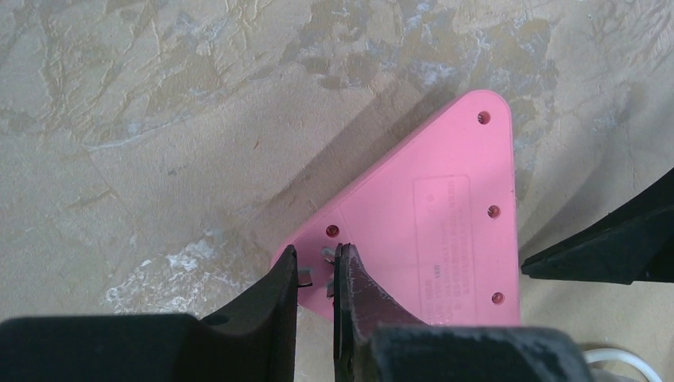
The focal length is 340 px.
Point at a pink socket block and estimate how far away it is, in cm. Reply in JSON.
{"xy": [424, 211], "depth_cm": 15.6}
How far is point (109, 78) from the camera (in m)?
0.161
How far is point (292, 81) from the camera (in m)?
0.181
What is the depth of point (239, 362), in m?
0.041
